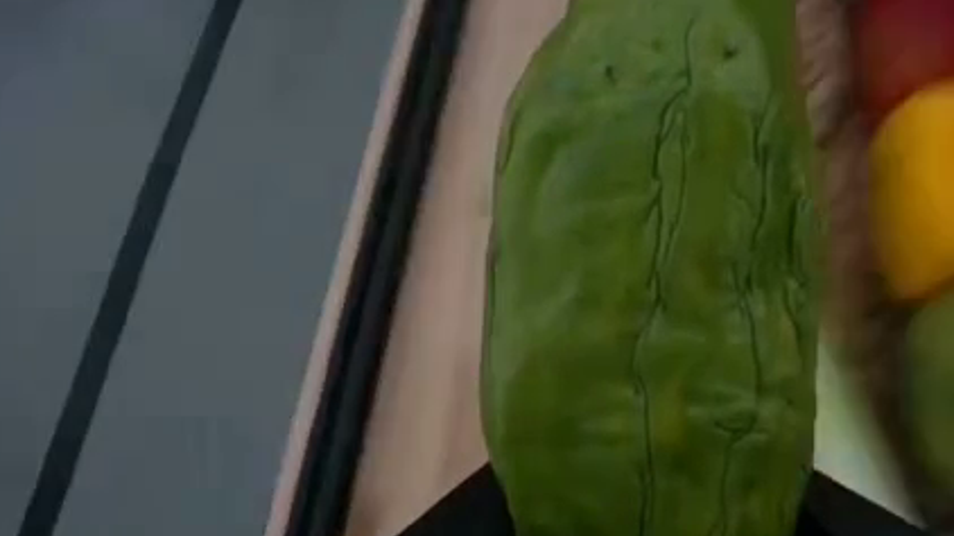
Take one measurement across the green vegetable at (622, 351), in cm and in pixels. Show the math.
True span: about 3.5 cm
Opposite edges: (483, 349), (815, 355)
Apparent span = sqrt((815 - 483)^2 + (355 - 349)^2) = 332 px
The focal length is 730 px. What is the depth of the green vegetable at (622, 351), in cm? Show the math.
Depth = focal length * true span / apparent span = 730 * 3.5 / 332 = 7.7 cm
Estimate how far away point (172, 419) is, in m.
1.355
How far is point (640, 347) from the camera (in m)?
0.073
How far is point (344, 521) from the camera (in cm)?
33.4
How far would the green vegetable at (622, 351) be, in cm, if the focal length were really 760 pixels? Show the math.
Depth = focal length * true span / apparent span = 760 * 3.5 / 332 = 8.0 cm
